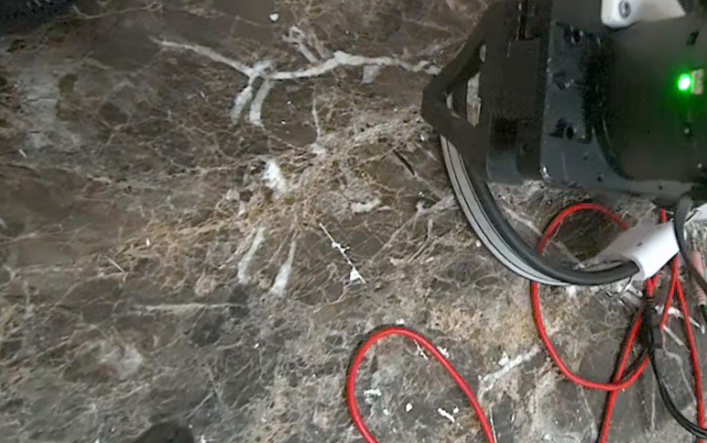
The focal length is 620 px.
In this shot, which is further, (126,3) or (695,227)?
(695,227)

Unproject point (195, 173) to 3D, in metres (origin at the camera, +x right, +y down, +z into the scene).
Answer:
(-0.066, -0.022, 0.294)

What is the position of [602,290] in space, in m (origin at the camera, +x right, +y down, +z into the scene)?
(0.153, 0.040, 0.366)

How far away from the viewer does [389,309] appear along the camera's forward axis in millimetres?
316

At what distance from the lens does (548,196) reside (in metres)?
0.36

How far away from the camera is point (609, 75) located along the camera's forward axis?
19.8 cm

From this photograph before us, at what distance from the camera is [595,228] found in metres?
0.37

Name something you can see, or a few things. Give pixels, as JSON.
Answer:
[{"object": "red cable", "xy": [353, 385]}]

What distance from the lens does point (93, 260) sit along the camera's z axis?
27.6 cm

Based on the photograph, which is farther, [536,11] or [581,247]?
[581,247]

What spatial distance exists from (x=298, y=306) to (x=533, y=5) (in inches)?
6.55

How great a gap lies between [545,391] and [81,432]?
213 mm

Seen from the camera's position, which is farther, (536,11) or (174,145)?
(174,145)

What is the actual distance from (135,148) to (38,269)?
0.176 feet

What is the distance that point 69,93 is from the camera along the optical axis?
281 millimetres

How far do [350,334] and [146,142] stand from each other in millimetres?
120

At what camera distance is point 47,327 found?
0.27m

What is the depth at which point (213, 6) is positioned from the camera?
1.011ft
